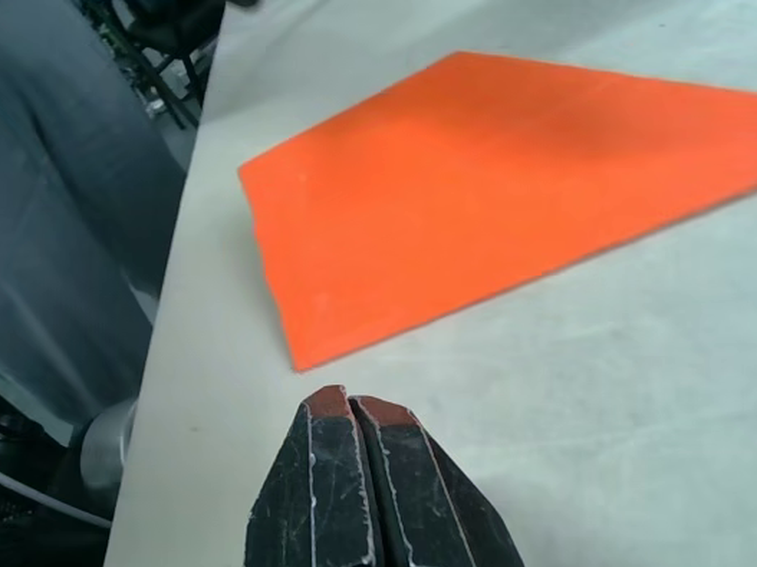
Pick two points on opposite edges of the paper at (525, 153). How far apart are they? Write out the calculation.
Real size: about 12.9 cm
Edges: (264, 259), (696, 85)
Apparent size = sqrt((696 - 264)^2 + (259 - 85)^2) = 466 px
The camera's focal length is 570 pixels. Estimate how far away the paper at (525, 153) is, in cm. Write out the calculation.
Depth = focal length * real size / apparent size = 570 * 12.9 / 466 = 15.8 cm
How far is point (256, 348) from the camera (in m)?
0.169
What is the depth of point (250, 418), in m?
0.156
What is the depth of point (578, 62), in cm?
16.8
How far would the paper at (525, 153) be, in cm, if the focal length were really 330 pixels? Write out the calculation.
Depth = focal length * real size / apparent size = 330 * 12.9 / 466 = 9.1 cm
